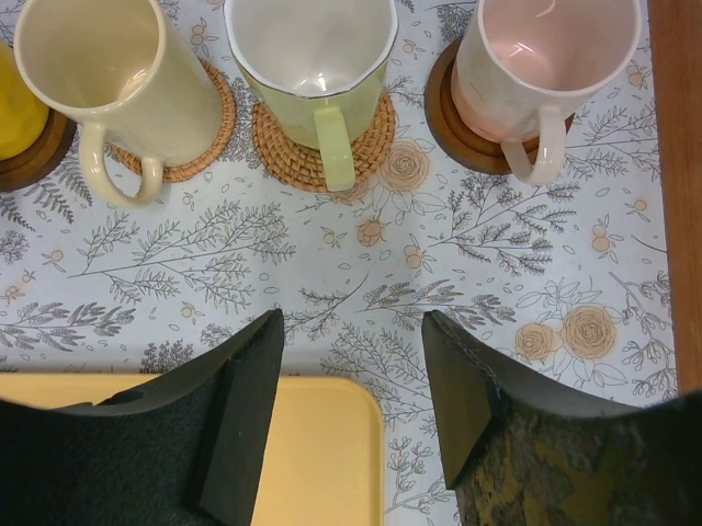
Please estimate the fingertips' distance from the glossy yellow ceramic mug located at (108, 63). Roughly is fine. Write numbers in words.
twenty-six centimetres

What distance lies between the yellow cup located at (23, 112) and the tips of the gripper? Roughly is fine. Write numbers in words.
thirty centimetres

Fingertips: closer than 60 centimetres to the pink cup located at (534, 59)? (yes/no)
yes

